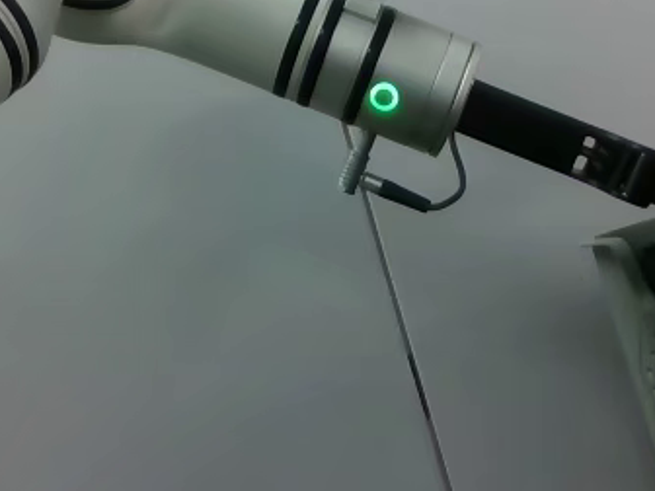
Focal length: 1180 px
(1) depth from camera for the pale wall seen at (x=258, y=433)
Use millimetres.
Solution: Maybe 677 mm.
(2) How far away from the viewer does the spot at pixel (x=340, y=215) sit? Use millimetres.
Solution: Estimated at 687 mm.
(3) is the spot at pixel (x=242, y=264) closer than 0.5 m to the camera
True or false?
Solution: false
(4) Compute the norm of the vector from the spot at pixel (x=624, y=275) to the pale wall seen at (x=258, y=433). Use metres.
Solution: Around 0.23 m, point to point.
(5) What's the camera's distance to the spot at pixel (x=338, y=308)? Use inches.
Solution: Its depth is about 27 in.
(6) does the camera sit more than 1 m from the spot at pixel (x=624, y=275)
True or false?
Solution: false
